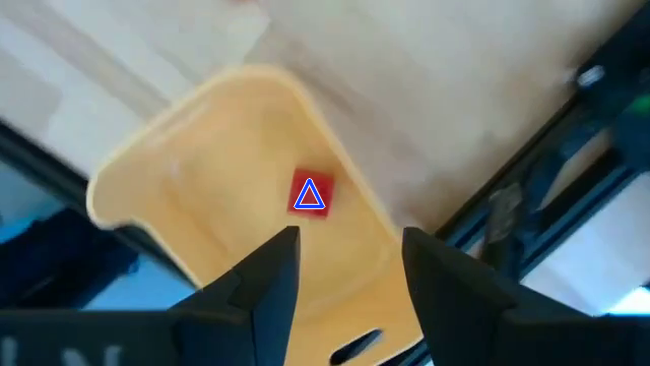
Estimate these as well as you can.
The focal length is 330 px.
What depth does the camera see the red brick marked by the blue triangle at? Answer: 249 mm
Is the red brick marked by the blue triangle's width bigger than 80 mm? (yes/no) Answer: No
